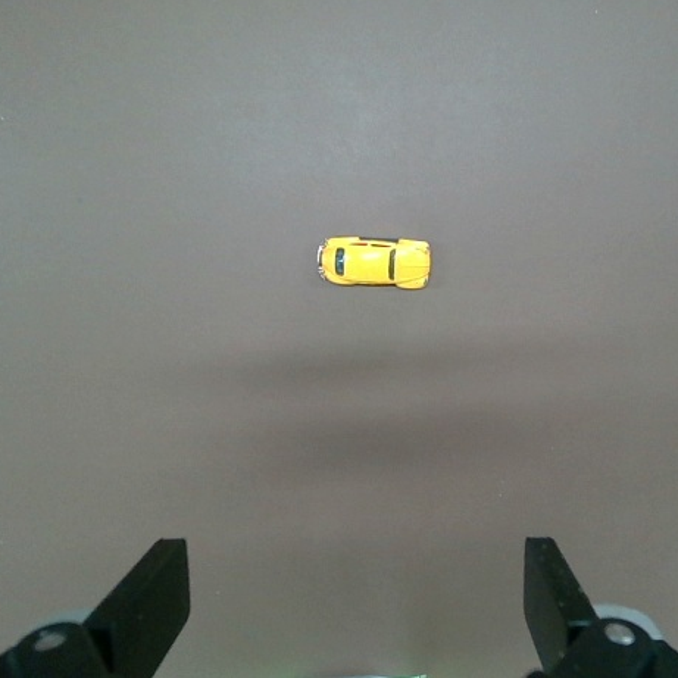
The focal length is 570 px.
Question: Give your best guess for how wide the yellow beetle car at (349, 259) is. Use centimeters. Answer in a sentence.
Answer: It's about 4.4 centimetres across.

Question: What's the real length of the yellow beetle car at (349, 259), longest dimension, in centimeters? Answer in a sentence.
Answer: It measures roughly 10.8 centimetres.

